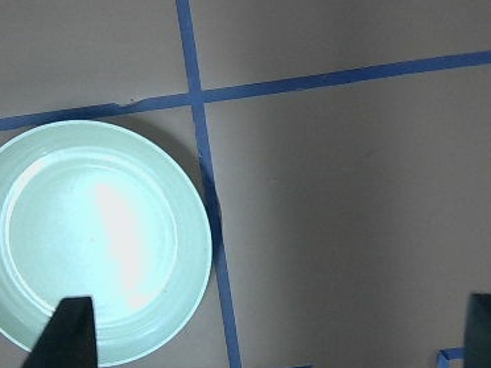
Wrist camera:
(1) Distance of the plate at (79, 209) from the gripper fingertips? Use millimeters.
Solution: Distance from the claw tips to the plate at (79, 209) is estimated at 350 millimeters.
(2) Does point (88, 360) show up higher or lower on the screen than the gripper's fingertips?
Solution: In the image, point (88, 360) appears lower than the gripper's fingertips.
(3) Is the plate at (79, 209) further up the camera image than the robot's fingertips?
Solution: Yes.
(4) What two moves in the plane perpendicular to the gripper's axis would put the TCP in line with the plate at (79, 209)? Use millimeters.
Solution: To center the plate at (79, 209) on the tool axis, the gripper moves 140 millimeters to the left and 63 millimeters down.
